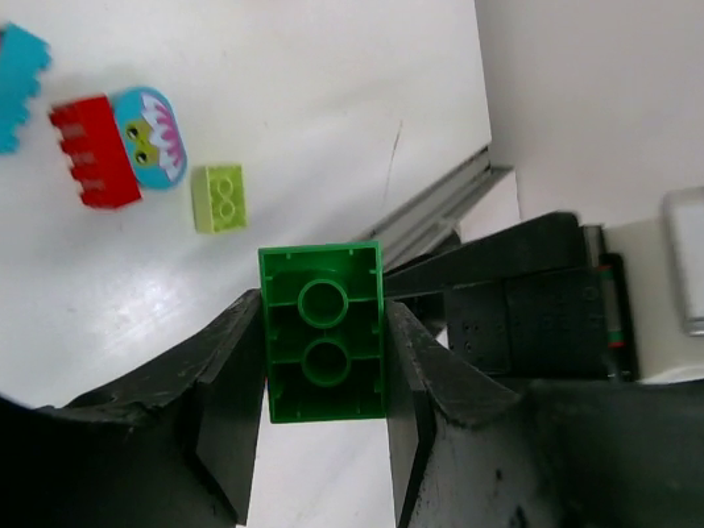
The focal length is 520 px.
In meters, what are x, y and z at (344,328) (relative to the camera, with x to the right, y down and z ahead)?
(-0.002, 0.018, 0.143)

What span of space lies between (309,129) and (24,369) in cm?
28.3

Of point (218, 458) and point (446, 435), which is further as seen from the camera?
point (218, 458)

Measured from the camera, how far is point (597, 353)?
0.186 metres

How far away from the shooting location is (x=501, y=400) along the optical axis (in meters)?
0.076

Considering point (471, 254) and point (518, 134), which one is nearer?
point (471, 254)

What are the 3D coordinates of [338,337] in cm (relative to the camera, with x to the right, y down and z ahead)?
(-0.4, 2.0, 13.9)

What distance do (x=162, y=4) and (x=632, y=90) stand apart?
56.1cm

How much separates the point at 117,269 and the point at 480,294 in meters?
0.230

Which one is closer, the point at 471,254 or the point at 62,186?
the point at 471,254

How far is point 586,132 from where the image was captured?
69.2 centimetres

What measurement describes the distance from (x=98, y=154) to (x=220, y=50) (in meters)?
0.138

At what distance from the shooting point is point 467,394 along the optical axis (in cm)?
7.9

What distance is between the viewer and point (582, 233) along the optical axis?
19.1 centimetres

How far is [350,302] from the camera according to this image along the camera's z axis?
14.2 cm

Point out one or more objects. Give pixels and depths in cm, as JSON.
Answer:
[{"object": "green brick", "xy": [323, 350], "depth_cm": 14.4}, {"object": "red brick", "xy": [92, 154], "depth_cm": 28.4}, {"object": "yellow-green brick", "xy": [218, 198], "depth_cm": 36.5}]

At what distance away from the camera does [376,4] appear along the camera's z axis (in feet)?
1.662

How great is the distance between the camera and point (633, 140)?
66.0 cm
